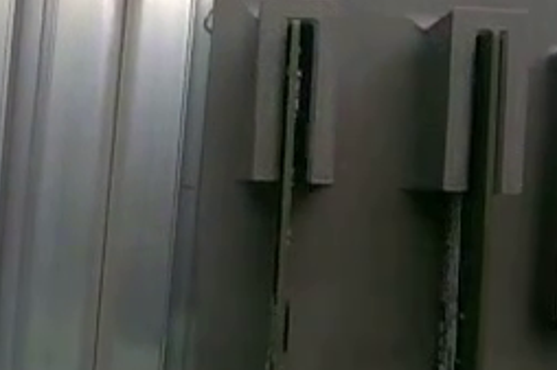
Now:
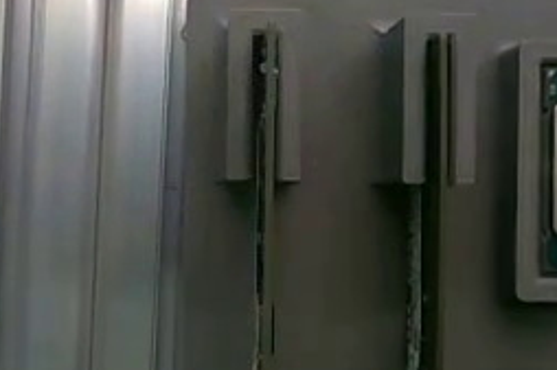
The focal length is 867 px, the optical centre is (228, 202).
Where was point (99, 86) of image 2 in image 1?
[114, 77]
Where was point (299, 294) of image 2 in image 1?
[322, 308]
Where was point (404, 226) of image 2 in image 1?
[438, 239]
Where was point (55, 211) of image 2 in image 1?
[63, 209]
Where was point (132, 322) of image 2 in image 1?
[141, 332]
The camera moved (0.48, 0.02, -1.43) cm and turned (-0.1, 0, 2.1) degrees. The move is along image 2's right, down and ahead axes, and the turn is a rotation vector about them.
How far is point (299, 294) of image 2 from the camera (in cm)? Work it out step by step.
Same point in image 1: (322, 308)
Lens distortion: small
Without the rotation = (322, 308) rotated by (0.1, 0, -2.1) degrees = (326, 303)
Parallax in x = 326 - 299 = 27 px
Pixels from centre = 326 - 228 = 98 px
Depth = (focal length * move right - pixels from centre * move ahead) / parallax = (867 * 0.48 - 98 * (-1.43)) / 27 = (416.16 - (-140.14)) / 27 = 556.3 / 27 = 20.6 cm
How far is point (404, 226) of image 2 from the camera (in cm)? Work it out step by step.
Same point in image 1: (438, 239)
Lens distortion: small
Without the rotation = (438, 239) rotated by (0.1, 0, -2.1) degrees = (439, 230)
Parallax in x = 439 - 404 = 35 px
Pixels from centre = 439 - 228 = 211 px
Depth = (focal length * move right - pixels from centre * move ahead) / parallax = (867 * 0.48 - 211 * (-1.43)) / 35 = (416.16 - (-301.73)) / 35 = 717.89 / 35 = 20.5 cm
